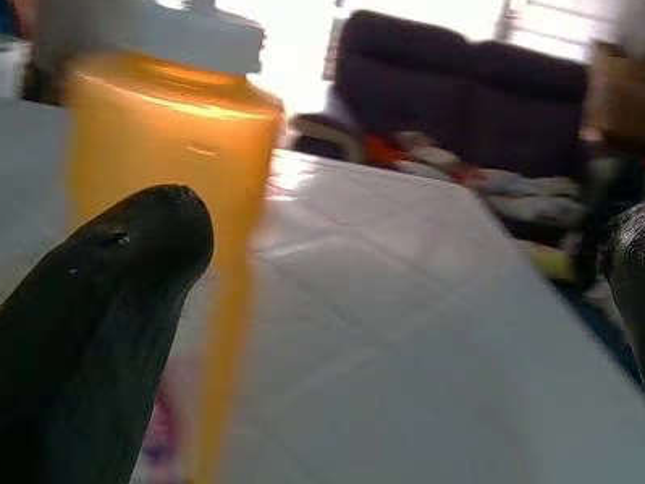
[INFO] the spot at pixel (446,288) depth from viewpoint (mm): 469
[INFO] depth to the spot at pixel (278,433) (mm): 282
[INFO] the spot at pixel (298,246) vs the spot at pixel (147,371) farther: spot at pixel (298,246)
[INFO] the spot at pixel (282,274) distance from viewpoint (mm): 433
